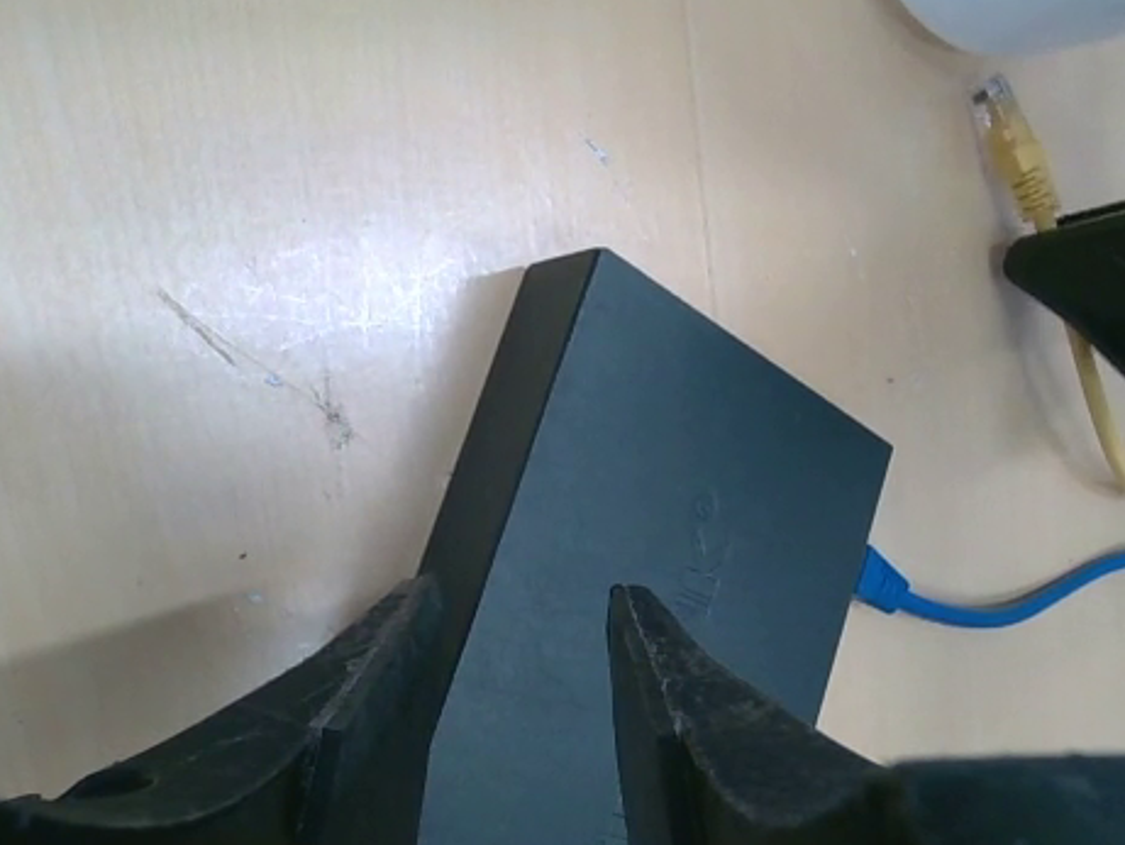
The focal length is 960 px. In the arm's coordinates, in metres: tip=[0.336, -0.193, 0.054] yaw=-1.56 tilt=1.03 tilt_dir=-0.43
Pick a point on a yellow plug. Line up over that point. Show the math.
Yellow plug: pixel (1018, 157)
Going straight down, the gripper lands at: (461, 588)
Offset right in the picture ≈ 0.192 m
Offset up in the picture ≈ 0.114 m
Picture right, in the arm's axes = (cos(yaw), sin(yaw)) = (cos(-1.56), sin(-1.56)) = (0.011, -1.000)
Picture up, in the arm's axes = (-sin(yaw), cos(yaw)) = (1.000, 0.011)
Move = offset right × picture right + offset up × picture up = 0.192 × (0.011, -1.000) + 0.114 × (1.000, 0.011) = (0.116, -0.191) m
Target = tip + move = (0.336, -0.193) + (0.116, -0.191) = (0.452, -0.384) m
Distance to move = √(0.116² + (-0.191)²) = 0.223 m
Lined up before moving (within 0.02 m)? 0.223 ≥ 0.02, so no
